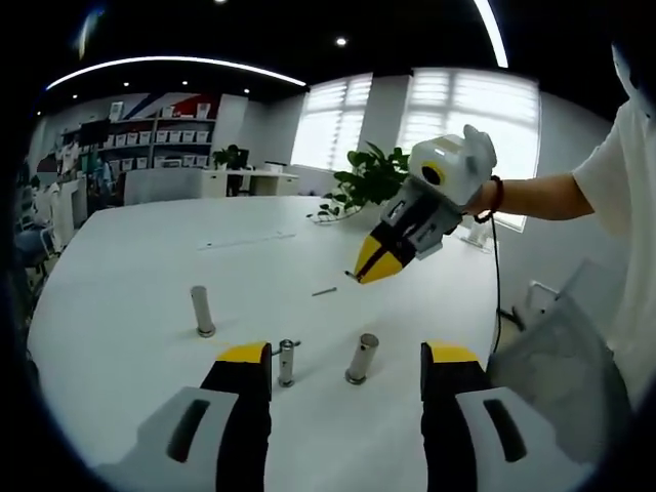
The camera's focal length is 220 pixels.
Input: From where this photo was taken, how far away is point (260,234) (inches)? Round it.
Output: It's roughly 23 in from the lens.
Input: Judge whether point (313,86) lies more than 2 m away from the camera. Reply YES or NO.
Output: YES
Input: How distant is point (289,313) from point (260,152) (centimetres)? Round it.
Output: roughly 564 cm
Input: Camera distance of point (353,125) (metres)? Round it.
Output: It's about 3.01 m away.
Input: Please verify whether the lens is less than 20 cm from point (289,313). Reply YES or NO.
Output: NO
